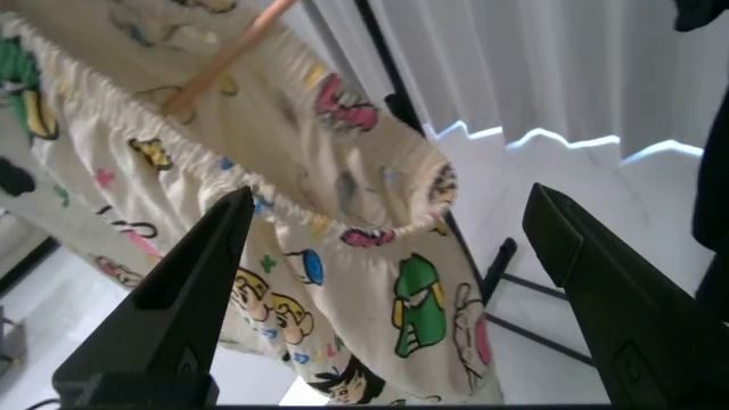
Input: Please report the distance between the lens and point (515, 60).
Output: approx. 1.217 metres
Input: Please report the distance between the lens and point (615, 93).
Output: approx. 1.100 metres
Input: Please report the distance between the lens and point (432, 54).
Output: approx. 1.392 metres
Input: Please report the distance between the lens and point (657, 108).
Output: approx. 1.052 metres
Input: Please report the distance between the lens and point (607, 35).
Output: approx. 0.984 metres
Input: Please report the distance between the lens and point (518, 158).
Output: approx. 1.430 metres
